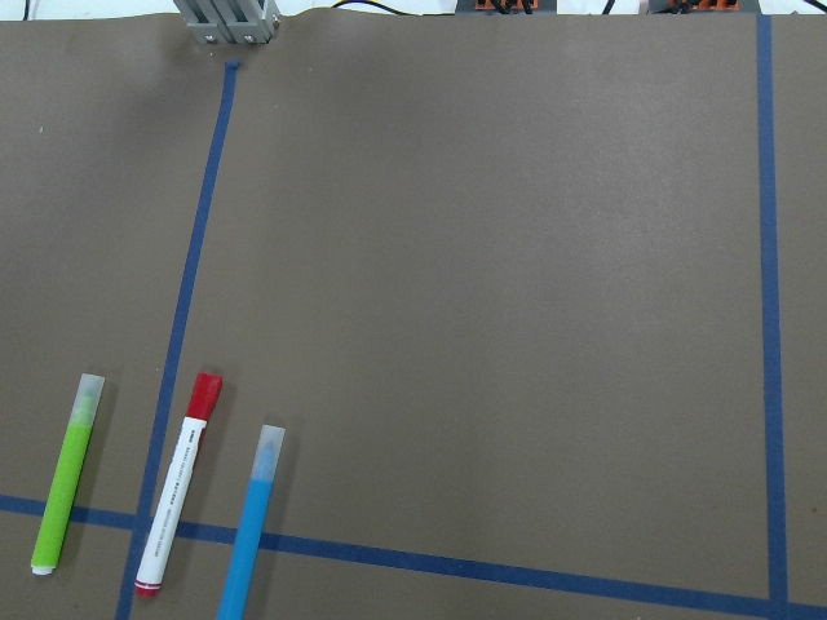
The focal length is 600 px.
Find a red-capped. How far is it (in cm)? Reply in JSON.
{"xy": [208, 384], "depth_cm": 40.8}
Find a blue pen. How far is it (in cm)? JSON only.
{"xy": [242, 562], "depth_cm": 37.3}
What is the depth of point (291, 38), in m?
0.482
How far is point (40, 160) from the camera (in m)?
0.489
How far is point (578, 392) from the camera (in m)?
0.383
